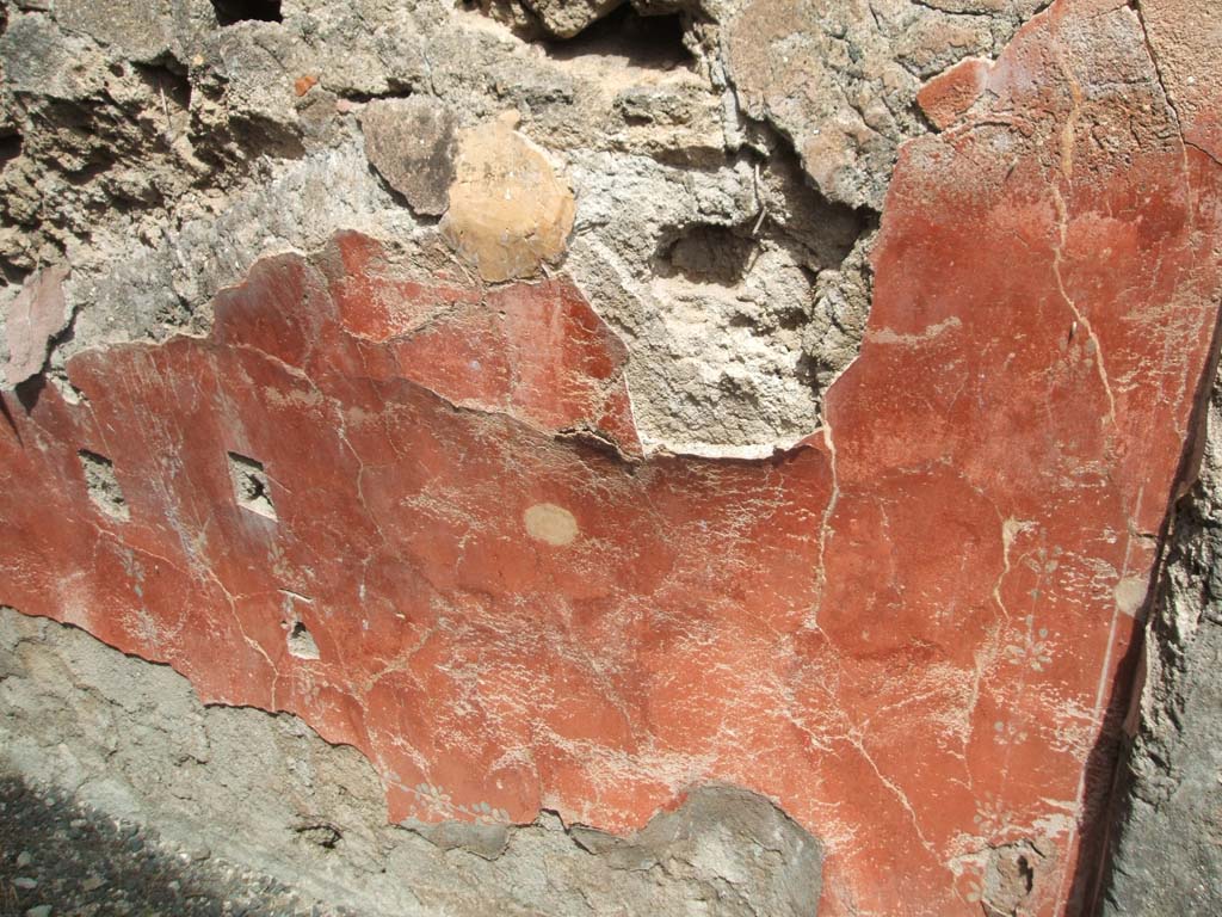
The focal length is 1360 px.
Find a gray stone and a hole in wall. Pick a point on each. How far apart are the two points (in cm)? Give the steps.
Gray stone: pixel (412, 149), depth ~ 141.2 cm
Hole in wall: pixel (707, 254), depth ~ 140.2 cm
Difference in the image plane ~ 32.3 cm
Depth difference = 141.2 - 140.2 = 1.0 cm
Total distance = sqrt(difference in the image plane**2 + depth difference**2) = sqrt(32.3**2 + 1.0**2) = 32.3 cm
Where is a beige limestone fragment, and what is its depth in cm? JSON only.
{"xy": [506, 203], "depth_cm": 138.1}
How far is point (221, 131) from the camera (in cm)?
153.9
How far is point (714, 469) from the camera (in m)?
1.423
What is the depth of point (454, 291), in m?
1.444
